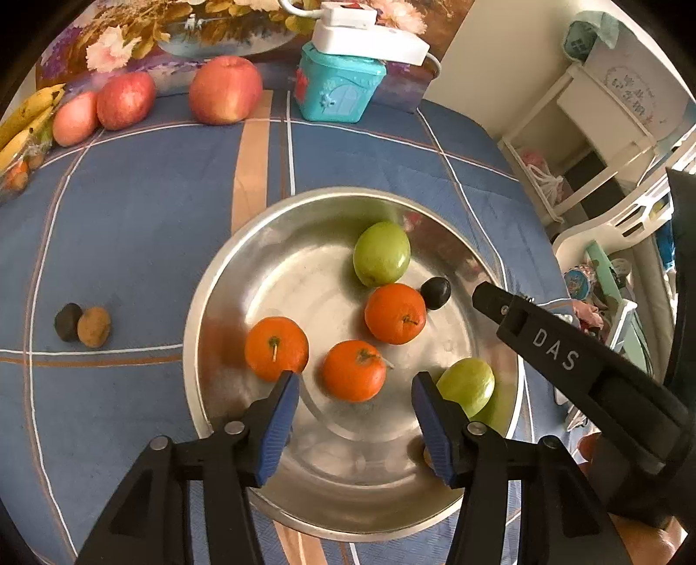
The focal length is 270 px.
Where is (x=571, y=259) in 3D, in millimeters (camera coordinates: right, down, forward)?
(383, -80, 344)

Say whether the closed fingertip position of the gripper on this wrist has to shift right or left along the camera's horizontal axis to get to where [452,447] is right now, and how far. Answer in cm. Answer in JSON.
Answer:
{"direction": "right", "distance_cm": 3.0}

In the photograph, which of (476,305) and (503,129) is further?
(503,129)

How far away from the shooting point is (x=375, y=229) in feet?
0.58

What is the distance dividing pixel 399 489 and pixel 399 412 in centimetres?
5.6

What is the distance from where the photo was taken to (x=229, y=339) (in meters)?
0.14

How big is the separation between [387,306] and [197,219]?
14.6 cm

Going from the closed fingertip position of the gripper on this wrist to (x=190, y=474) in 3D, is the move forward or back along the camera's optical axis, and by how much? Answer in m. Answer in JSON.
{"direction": "back", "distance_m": 0.072}

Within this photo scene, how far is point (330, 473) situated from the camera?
0.14 metres

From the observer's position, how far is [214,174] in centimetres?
17.5

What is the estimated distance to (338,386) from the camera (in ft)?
0.47

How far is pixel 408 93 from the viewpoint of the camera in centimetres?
28.6

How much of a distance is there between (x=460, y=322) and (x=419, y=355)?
1.98 inches

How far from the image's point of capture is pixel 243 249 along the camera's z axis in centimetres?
14.2

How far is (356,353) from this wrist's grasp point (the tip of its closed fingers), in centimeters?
1.9

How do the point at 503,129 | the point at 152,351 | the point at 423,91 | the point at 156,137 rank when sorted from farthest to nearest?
1. the point at 503,129
2. the point at 423,91
3. the point at 156,137
4. the point at 152,351

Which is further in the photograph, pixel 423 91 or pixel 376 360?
pixel 423 91

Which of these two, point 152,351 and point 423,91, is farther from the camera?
point 423,91

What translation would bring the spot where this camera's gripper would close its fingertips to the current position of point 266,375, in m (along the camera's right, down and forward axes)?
(-0.046, 0.003, 0.004)

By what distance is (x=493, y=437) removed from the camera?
6.7 centimetres

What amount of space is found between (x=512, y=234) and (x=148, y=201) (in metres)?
0.39

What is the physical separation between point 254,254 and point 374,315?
8.3 centimetres

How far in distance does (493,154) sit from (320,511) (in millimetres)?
531

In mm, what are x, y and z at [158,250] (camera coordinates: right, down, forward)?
(-135, -38, 147)

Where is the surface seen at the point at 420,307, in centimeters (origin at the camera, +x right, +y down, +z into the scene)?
(4.3, 0.1, 16.2)

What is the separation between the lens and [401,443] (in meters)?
0.17

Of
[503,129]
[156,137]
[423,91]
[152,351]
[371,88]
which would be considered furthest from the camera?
[503,129]
